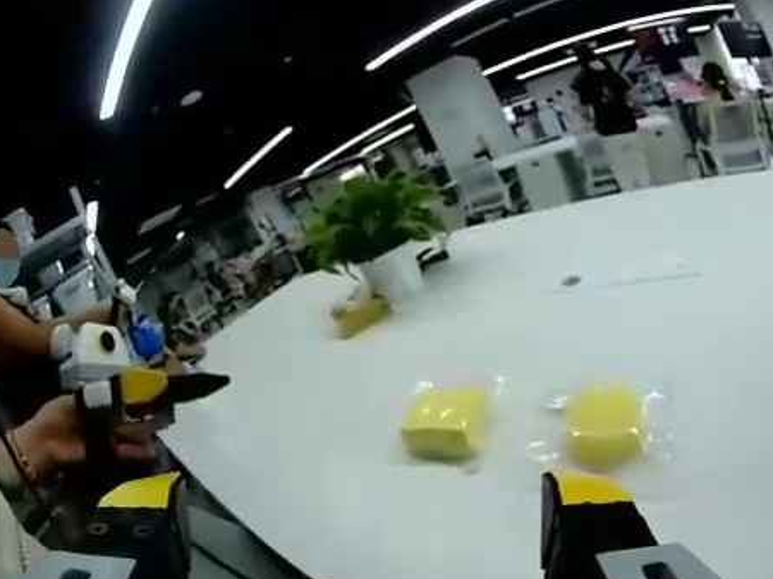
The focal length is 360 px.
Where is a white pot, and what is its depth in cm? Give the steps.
Location: (392, 275)
Edges: (371, 289), (417, 266)
Size in the image = √((417 − 371)² + (289 − 266)²) = 51 px
Actual size ≈ 12.9 cm
Distance from the camera = focal length × actual size / size in the image = 360 × 12.9 / 51 = 91.1 cm
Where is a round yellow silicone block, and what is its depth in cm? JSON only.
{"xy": [607, 428], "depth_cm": 25.2}
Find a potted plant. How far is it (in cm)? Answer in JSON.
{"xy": [366, 231], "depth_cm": 75.9}
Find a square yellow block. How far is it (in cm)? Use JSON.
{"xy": [447, 420], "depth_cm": 37.3}
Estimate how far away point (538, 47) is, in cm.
404.4
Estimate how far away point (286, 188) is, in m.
5.342
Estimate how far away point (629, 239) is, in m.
0.595
